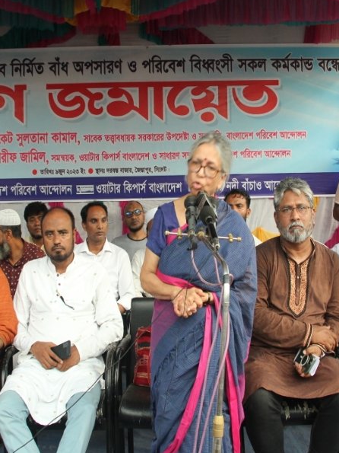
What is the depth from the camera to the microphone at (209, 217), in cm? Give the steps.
Edges: (211, 197), (214, 248)
Real span across the line of sight: about 16.7 cm
Apparent span = sqrt((214 - 211)^2 + (248 - 197)^2) = 51 px
Focal length: about 590 px
Distance = focal length * real span / apparent span = 590 * 16.7 / 51 = 193.2 cm
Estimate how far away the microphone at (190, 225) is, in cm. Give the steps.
Edges: (190, 194), (190, 248)
Real span across the line of sight: about 18.4 cm
Apparent span = 248 - 194 = 54 px
Distance = focal length * real span / apparent span = 590 * 18.4 / 54 = 201.0 cm
